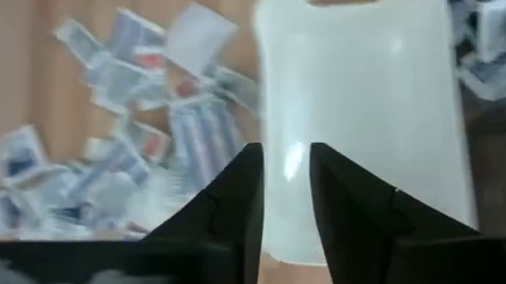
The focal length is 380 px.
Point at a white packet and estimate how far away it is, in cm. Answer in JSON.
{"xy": [497, 79], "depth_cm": 31.8}
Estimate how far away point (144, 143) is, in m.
0.35
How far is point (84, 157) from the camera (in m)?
0.37
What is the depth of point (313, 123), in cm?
34.5
